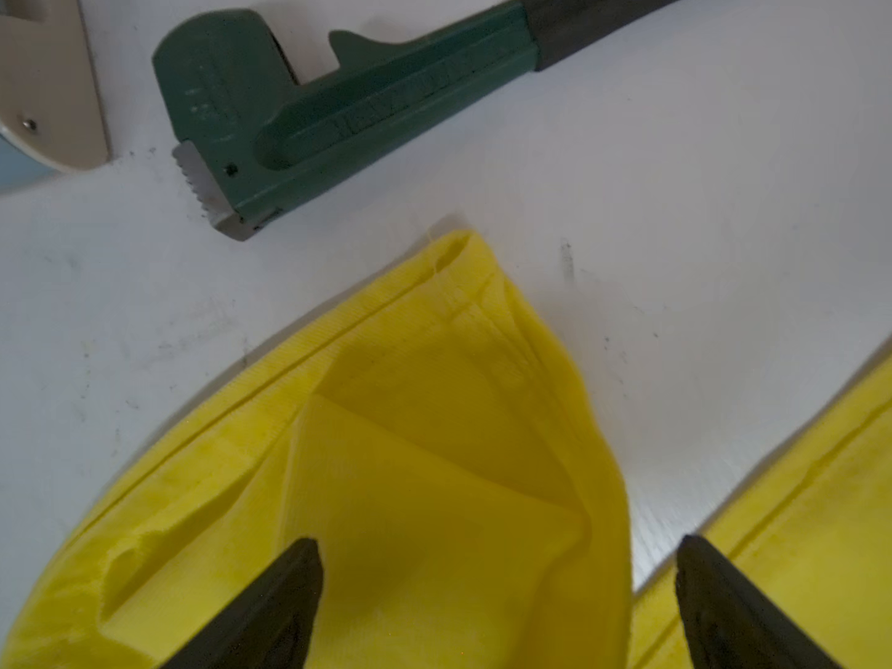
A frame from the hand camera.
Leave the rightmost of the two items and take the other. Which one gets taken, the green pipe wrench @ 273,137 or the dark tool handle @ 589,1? The green pipe wrench
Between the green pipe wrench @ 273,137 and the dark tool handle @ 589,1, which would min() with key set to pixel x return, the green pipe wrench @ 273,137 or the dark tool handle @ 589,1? The green pipe wrench
